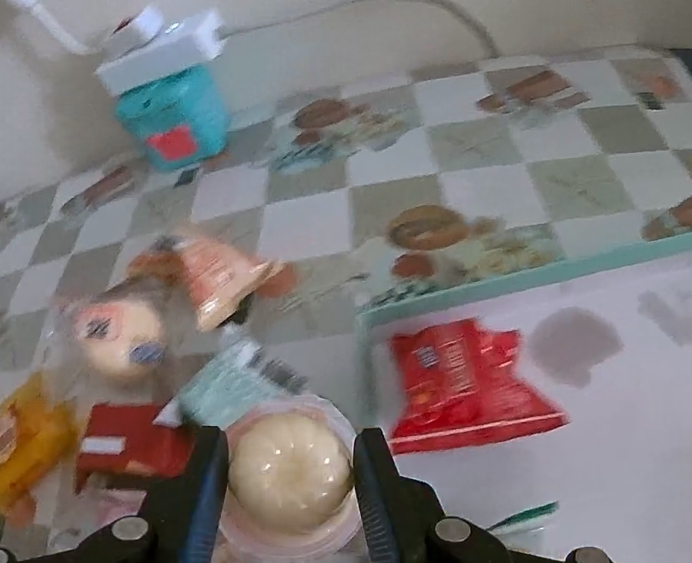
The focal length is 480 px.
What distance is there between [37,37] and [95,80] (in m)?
0.082

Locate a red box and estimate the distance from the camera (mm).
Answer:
[123,443], 232 mm

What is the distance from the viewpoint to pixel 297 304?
0.295 m

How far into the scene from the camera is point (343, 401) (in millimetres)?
249

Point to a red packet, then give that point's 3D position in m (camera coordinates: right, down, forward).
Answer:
(462, 381), at (0.049, 0.041, 0.192)

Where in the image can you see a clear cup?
(289, 477)

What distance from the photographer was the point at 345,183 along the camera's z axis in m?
0.353

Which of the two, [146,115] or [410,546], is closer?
[410,546]

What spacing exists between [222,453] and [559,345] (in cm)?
19.6

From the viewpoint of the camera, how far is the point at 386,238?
1.019ft

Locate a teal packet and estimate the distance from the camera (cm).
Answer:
(239, 381), 23.1 cm

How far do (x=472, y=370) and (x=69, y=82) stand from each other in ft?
1.532

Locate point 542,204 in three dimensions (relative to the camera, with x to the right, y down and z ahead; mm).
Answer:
(133, -53, 299)

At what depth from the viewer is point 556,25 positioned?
38.9 centimetres

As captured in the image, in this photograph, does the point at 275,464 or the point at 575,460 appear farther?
the point at 575,460

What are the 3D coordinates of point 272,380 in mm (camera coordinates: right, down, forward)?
(-37, 50, 234)

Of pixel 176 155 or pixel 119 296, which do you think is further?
pixel 176 155

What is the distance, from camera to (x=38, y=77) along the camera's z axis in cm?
38.9

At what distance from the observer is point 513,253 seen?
281mm

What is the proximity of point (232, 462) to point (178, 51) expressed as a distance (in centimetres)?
34.3

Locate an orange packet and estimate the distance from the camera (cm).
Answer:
(215,273), 27.8 cm

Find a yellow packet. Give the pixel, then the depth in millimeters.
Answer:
[15, 443], 229 millimeters

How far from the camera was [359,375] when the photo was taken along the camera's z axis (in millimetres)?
257
